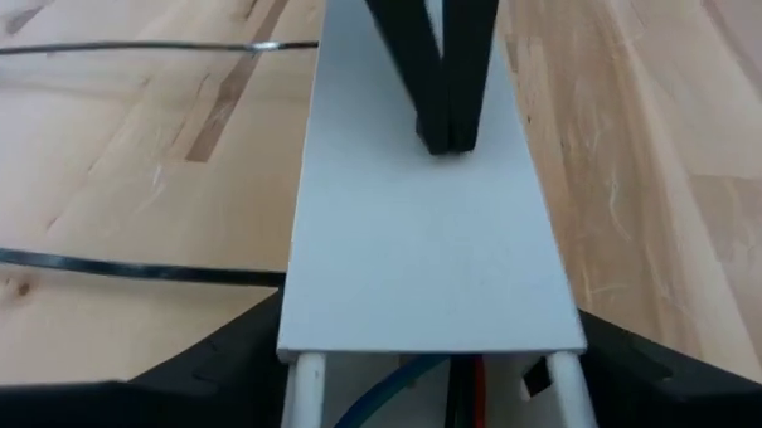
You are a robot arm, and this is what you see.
wrist camera: gripper needs up or down to point at the white slotted strip seen at (x=425, y=239)?

Up

For this image, determine the depth of the white slotted strip seen at (x=425, y=239).

Around 8.8cm

